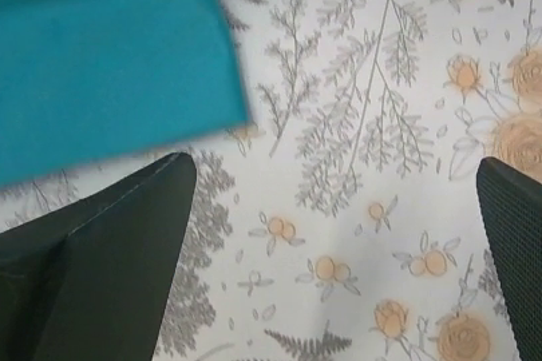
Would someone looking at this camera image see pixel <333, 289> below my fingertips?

Yes.

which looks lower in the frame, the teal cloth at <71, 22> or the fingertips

The fingertips.

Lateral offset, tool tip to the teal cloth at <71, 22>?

Left 162mm.

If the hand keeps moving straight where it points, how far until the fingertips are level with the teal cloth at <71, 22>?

160mm.

